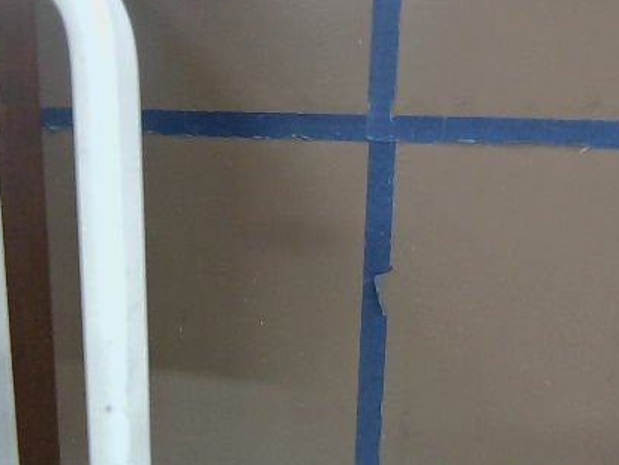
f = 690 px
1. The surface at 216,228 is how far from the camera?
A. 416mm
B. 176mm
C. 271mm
C. 271mm
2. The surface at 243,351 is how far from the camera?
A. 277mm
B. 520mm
A. 277mm
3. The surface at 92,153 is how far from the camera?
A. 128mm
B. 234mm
A. 128mm
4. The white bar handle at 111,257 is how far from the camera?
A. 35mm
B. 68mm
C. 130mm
C. 130mm
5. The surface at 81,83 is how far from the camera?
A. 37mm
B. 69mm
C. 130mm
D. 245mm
C. 130mm
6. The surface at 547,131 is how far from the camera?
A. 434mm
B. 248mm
B. 248mm
